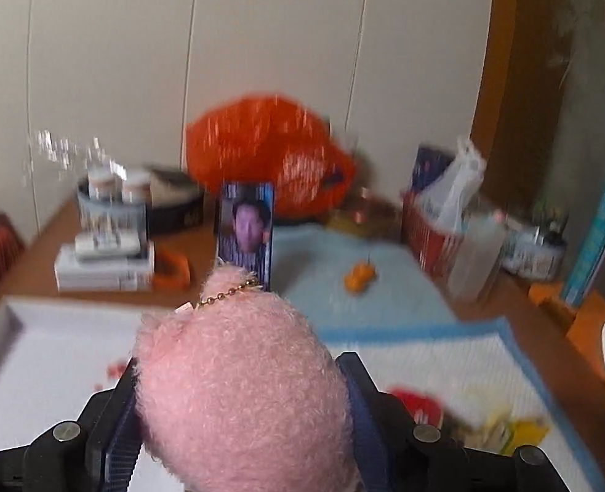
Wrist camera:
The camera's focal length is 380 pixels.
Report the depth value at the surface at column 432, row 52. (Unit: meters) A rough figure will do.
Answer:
0.87
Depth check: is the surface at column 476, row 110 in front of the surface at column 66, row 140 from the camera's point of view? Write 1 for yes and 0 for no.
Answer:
0
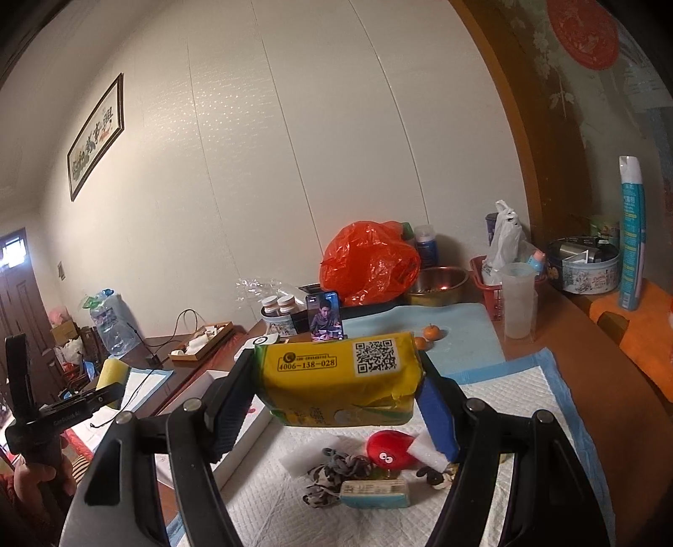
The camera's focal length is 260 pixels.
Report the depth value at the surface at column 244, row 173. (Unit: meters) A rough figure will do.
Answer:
0.90
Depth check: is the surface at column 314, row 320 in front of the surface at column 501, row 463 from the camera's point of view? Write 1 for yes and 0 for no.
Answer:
0
